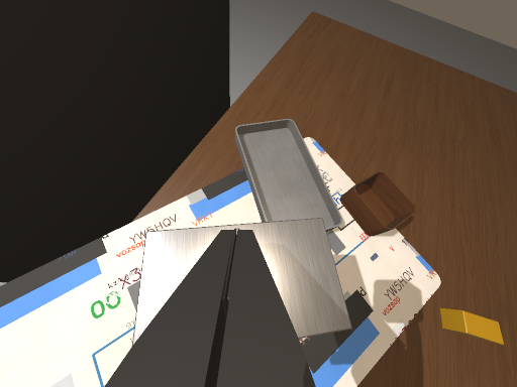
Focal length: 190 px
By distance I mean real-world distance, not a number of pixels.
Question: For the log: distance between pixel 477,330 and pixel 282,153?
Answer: Roughly 14.6 inches

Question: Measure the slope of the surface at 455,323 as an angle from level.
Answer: Roughly 90 degrees

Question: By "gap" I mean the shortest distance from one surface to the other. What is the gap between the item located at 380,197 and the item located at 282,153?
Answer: Roughly 1.2 inches

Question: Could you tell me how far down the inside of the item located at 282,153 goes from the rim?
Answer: Roughly 0.9 inches

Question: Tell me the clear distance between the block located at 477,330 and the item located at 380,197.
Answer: Roughly 5.2 inches

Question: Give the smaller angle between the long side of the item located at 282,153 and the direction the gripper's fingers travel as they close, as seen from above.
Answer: Roughly 73 degrees

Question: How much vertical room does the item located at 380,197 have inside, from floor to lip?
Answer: Roughly 1.7 inches

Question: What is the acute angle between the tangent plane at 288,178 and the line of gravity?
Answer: Roughly 90 degrees

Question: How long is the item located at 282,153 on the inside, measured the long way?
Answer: Roughly 8.7 inches

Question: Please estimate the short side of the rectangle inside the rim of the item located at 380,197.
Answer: Roughly 2.8 inches

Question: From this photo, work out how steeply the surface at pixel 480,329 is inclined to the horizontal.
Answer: Roughly 0 degrees

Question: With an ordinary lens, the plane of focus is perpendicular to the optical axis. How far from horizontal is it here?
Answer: Roughly 26 degrees

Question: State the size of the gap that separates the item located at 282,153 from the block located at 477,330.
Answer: Roughly 7.4 inches

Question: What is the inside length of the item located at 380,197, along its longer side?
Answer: Roughly 3.2 inches

